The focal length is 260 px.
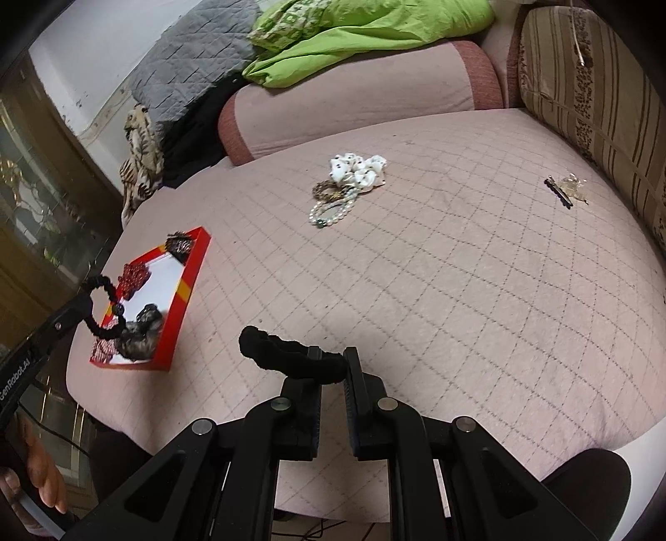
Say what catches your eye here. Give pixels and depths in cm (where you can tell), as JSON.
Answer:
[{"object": "wooden cabinet", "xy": [38, 175]}, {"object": "pink quilted bed", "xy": [436, 292], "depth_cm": 23.4}, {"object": "black fuzzy scrunchie", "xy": [286, 354], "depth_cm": 8.4}, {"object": "white dotted scrunchie", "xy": [359, 168], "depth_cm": 35.8}, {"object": "small clip", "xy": [562, 188]}]

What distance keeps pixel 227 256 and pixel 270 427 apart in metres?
0.36

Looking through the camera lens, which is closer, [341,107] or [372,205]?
[372,205]

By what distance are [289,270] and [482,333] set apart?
233 mm

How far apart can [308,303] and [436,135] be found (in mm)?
410

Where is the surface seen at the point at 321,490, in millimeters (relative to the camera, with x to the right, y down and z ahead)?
(-6, 173, 167)

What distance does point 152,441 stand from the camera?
0.24 metres

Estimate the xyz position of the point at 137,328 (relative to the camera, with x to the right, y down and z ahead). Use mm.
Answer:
(-267, 57, 282)

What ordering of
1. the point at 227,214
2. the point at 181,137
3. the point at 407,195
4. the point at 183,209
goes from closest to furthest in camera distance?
1. the point at 407,195
2. the point at 227,214
3. the point at 183,209
4. the point at 181,137

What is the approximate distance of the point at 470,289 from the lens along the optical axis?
22.0 centimetres

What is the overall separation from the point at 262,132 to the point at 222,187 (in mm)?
190

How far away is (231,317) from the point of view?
307 mm

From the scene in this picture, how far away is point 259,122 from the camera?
57.0cm

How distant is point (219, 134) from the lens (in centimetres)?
63.0

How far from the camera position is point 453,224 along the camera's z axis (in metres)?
0.27

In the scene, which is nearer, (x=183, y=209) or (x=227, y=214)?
(x=227, y=214)

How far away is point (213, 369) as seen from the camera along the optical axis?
0.27 m

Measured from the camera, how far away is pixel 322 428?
0.20 m
